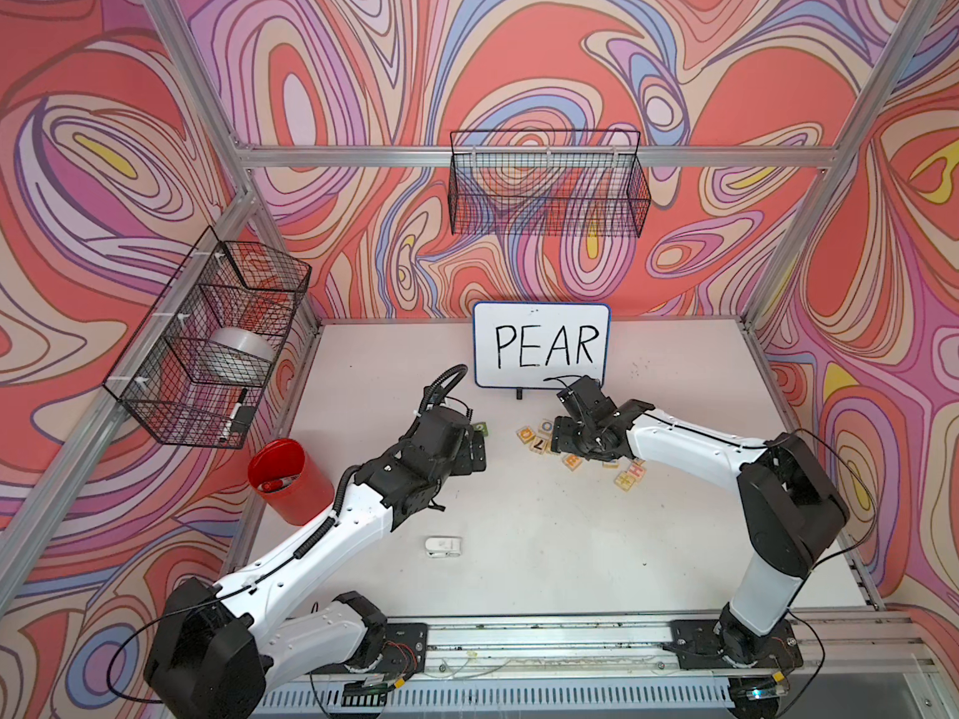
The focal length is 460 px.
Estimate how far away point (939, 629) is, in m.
0.72
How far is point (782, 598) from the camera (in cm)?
56.4
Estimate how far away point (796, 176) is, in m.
0.96
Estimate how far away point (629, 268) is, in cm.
115.5
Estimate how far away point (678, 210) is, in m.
1.03
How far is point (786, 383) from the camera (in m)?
1.12
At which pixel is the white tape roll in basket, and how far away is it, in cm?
(251, 355), 71.3 cm
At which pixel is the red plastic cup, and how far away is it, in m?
(280, 470), 0.804 m
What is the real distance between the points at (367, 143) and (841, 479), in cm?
117.7
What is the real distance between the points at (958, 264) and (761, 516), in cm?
54.4
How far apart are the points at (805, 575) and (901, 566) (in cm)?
50.5
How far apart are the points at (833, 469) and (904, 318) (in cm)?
35.1
